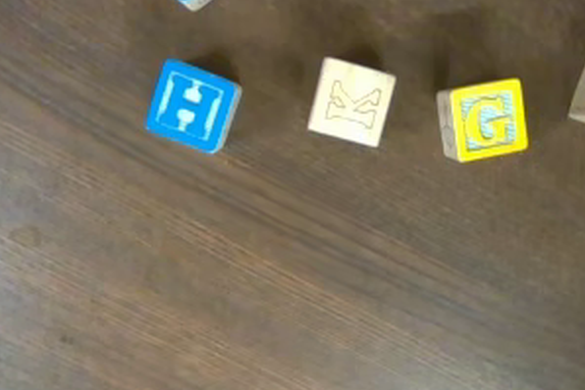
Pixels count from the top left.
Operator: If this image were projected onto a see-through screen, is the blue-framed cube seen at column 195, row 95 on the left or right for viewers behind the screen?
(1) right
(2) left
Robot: 1
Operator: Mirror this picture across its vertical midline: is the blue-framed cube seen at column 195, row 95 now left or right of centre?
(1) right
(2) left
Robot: 1
